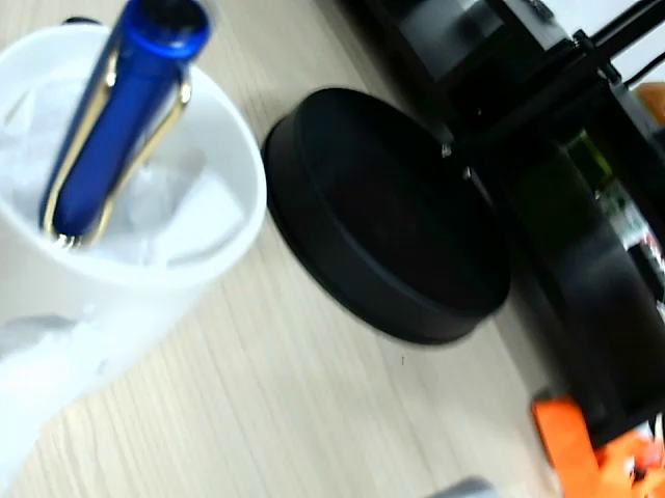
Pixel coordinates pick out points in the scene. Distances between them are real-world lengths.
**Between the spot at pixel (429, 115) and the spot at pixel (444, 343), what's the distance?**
They're about 9.2in apart.

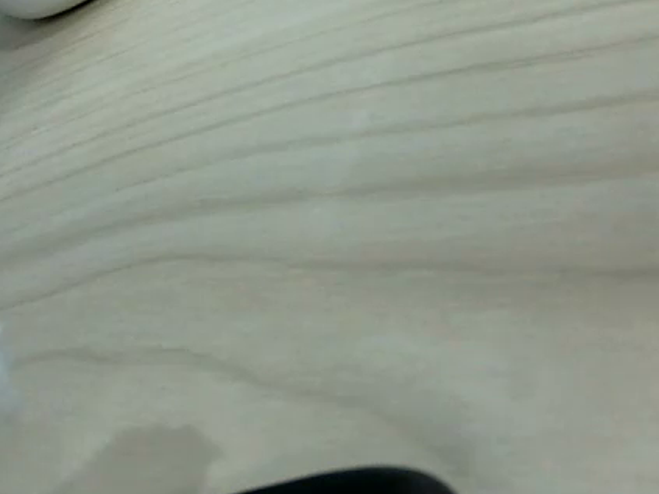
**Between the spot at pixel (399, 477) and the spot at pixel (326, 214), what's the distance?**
They're about 1.4in apart.

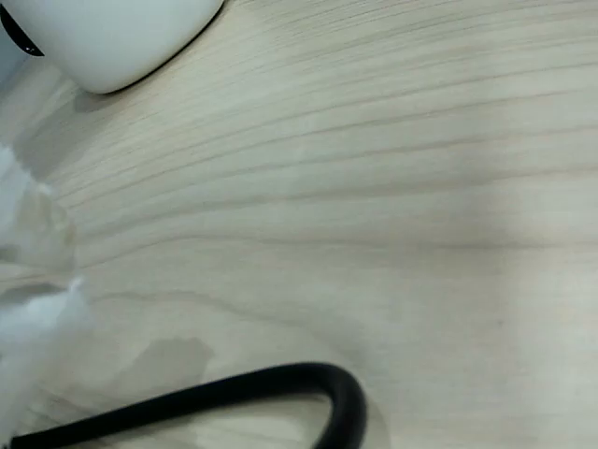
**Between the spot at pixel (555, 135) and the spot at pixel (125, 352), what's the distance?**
They're about 3.2in apart.

